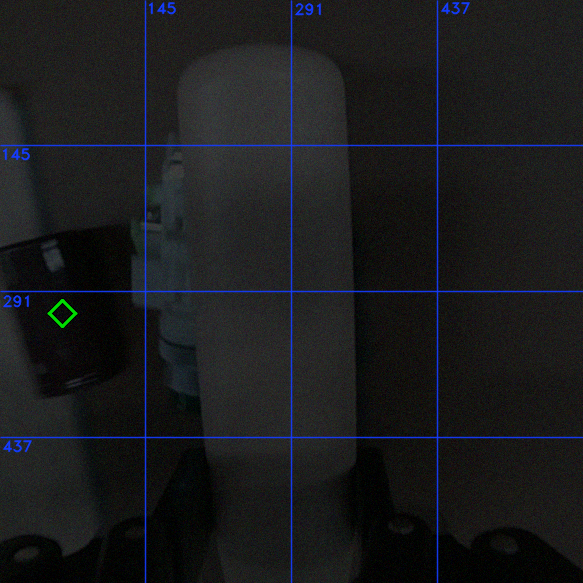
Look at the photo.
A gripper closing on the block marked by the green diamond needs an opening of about 2.9cm.
